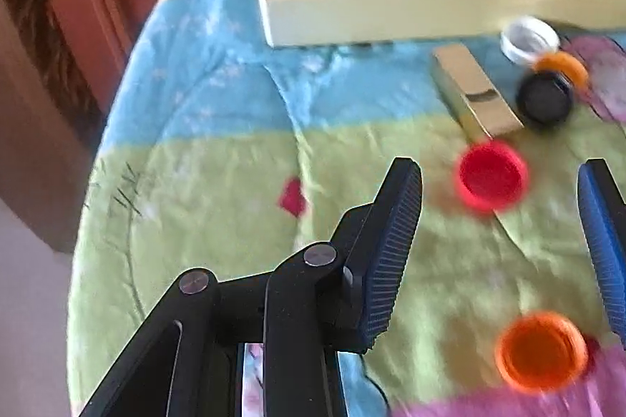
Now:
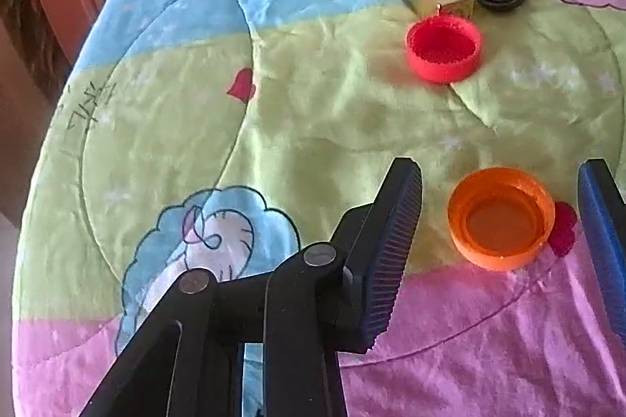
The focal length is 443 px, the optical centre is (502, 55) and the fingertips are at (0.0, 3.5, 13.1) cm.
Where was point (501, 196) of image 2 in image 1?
[541, 335]
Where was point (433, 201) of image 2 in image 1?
[478, 330]
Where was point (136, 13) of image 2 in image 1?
[168, 83]
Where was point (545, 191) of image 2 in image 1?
[577, 330]
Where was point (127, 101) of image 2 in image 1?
[172, 197]
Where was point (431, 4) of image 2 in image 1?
[476, 122]
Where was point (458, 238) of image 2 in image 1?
[503, 367]
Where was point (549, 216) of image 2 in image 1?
[579, 351]
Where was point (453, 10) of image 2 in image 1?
[501, 138]
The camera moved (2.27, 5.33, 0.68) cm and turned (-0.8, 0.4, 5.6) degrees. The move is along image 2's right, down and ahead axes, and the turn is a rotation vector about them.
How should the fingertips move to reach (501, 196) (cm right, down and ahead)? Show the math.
Match in image 1: (541, 335)
Lens distortion: too large to triangulate
Estimated depth ≈ 13.2 cm
Right of the camera ≈ 0.0 cm
Down from the camera ≈ 4.4 cm
From the fingertips = (right, down, depth) − fingertips = (0.0, 4.4, 13.2) − (0.0, 3.5, 13.1) = (0.0, 0.9, 0.1) cm
Would closing now pinch that exact spot? yes
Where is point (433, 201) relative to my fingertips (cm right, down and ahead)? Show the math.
Match in image 1: (478, 330)
Lens distortion: too large to triangulate
Estimated depth ≈ 13.3 cm
Right of the camera ≈ -2.2 cm
Down from the camera ≈ 4.6 cm
From the fingertips = (right, down, depth) − fingertips = (-2.2, 4.6, 13.3) − (0.0, 3.5, 13.1) = (-2.2, 1.1, 0.2) cm
Would closing now pinch that exact spot? maybe
